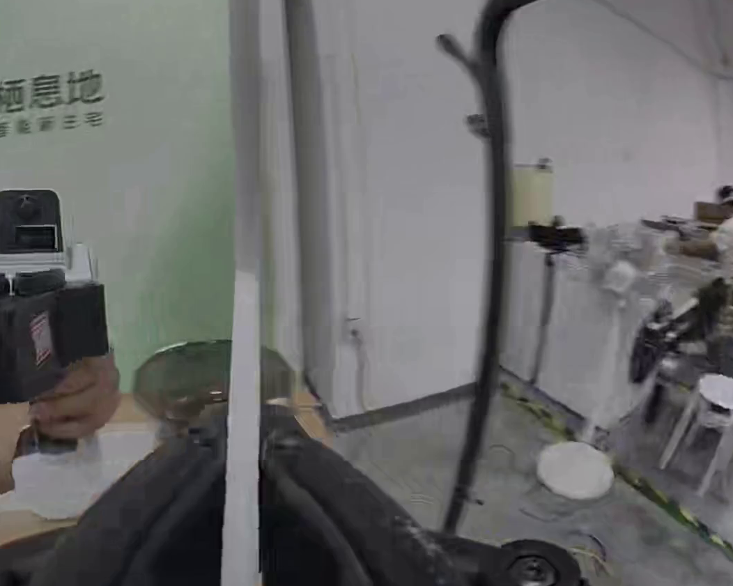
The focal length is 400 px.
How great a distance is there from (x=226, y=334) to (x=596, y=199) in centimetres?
368.6

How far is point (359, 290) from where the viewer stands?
5.878 feet

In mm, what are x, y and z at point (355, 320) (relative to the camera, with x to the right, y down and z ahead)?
(-47, 128, 1829)

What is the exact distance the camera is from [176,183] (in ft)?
2.893

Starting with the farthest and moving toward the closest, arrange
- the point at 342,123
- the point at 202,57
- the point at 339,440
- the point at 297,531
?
the point at 339,440 → the point at 342,123 → the point at 202,57 → the point at 297,531

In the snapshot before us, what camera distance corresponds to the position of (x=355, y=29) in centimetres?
145.3

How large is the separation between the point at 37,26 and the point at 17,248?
3.213 ft

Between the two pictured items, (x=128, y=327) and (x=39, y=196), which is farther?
(x=128, y=327)

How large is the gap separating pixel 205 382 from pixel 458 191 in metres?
1.472

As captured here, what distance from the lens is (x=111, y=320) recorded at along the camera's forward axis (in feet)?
2.916

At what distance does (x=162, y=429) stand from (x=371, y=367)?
1.292 meters

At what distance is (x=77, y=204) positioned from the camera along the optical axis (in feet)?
2.523

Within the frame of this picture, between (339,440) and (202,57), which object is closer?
(202,57)

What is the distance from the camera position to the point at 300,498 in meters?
0.075

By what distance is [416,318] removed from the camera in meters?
1.988

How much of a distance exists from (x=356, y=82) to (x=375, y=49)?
7.46 inches

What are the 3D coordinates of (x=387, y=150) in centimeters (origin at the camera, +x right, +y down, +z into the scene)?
(10.8, -61.0, 166.5)

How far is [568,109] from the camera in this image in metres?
3.036

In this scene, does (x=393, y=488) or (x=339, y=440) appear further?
(x=339, y=440)

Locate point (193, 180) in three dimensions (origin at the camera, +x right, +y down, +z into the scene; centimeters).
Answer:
(-43.1, -28.2, 90.0)

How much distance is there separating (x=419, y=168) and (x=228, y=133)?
1051 millimetres

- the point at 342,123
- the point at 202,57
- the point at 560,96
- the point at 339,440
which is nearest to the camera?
the point at 202,57

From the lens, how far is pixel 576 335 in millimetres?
2071
